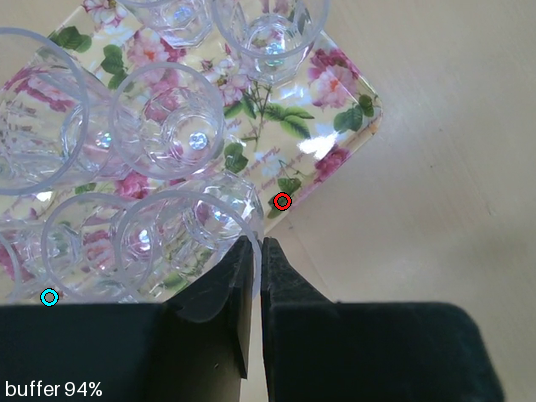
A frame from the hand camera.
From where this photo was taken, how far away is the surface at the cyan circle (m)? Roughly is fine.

0.26 m

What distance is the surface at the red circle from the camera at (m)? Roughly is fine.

0.25 m

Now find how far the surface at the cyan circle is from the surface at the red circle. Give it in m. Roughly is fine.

0.20 m

